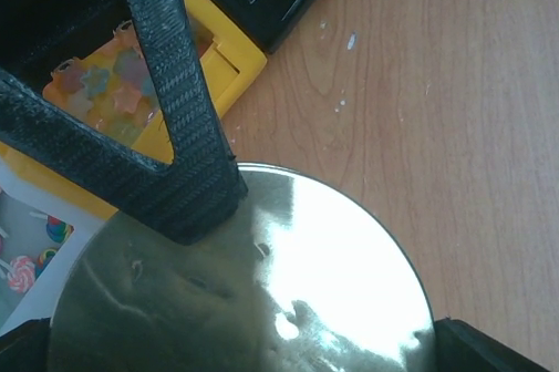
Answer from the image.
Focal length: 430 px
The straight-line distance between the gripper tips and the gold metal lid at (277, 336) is 15 millimetres.
